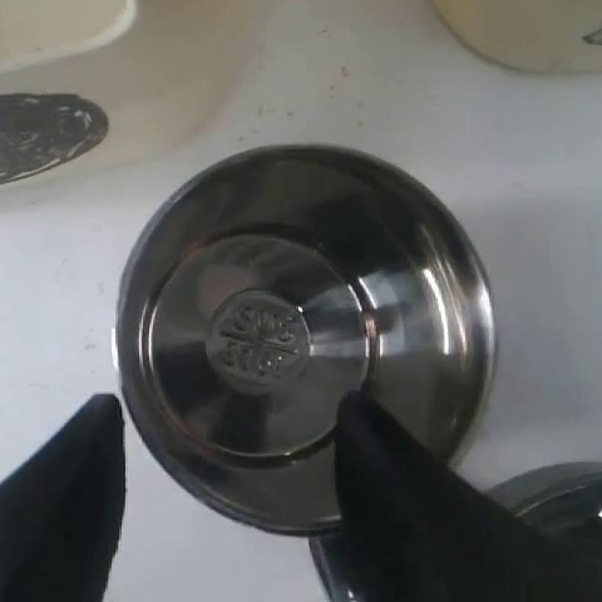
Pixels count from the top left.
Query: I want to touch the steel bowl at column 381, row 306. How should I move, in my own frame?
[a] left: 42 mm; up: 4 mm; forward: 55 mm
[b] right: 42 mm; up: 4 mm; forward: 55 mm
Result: b
